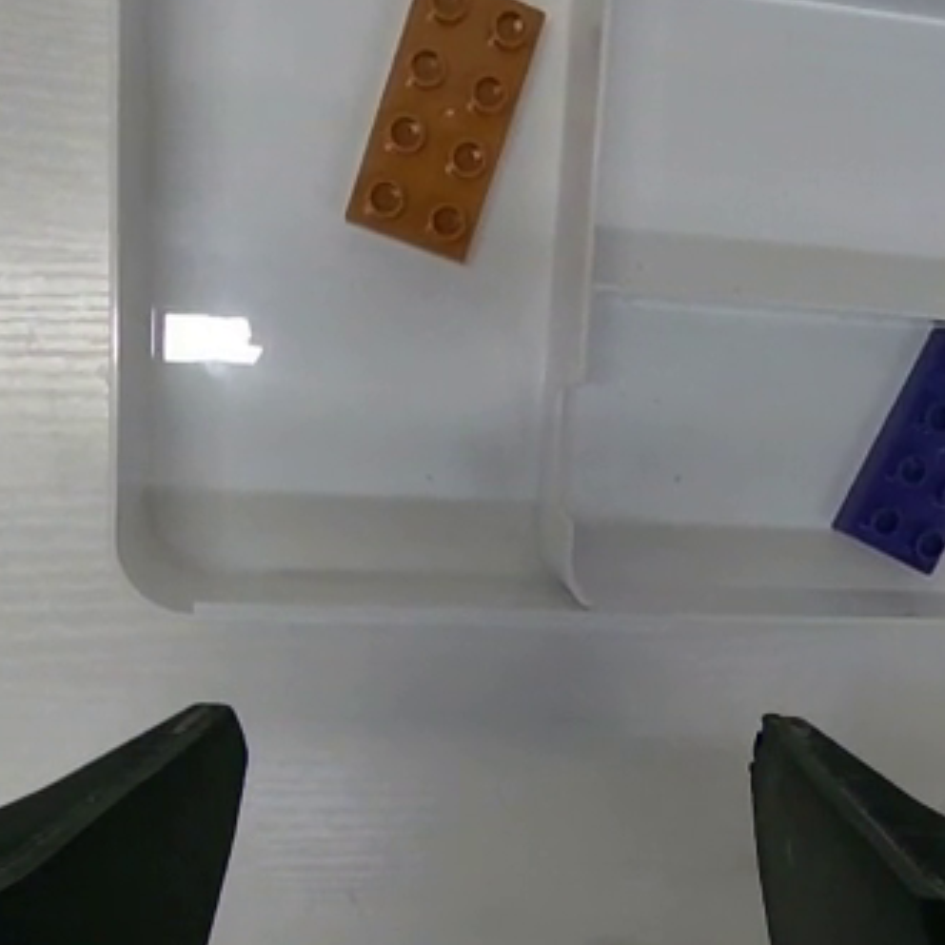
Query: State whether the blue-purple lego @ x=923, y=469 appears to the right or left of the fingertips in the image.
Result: Right
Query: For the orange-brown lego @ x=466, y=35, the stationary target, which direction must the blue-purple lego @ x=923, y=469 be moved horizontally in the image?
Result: Left
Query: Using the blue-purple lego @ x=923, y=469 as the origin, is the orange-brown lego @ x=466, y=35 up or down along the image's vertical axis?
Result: Up
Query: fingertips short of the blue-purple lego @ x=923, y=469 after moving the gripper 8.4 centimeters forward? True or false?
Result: True
